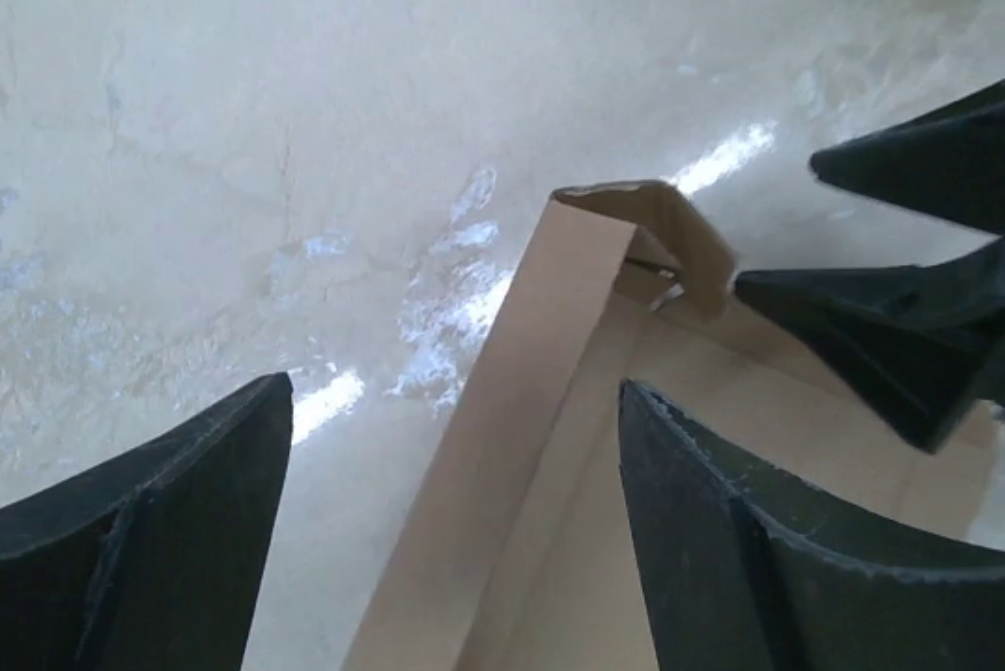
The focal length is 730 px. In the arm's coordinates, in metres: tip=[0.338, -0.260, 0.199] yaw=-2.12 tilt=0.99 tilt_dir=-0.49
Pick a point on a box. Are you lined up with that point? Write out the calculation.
Box: at (507, 610)
Going straight down, the gripper lands at: (475, 388)
Error right in the picture ~ 0.002 m
Error up in the picture ~ -0.099 m
Picture right, in the arm's axes = (cos(yaw), sin(yaw)) = (cos(-2.12), sin(-2.12)) = (-0.522, -0.853)
Picture up, in the arm's axes = (-sin(yaw), cos(yaw)) = (0.853, -0.522)
Move = error right * picture right + error up * picture up = 0.002 * (-0.522, -0.853) + (-0.099) * (0.853, -0.522) = (-0.085, 0.050) m
Goal = tip + move = (0.338, -0.260) + (-0.085, 0.050) = (0.253, -0.210) m
Length of the move = sqrt((-0.085)**2 + 0.050**2) = 0.099 m
Lined up (within 0.02 m)? 0.099 >= 0.02, so no
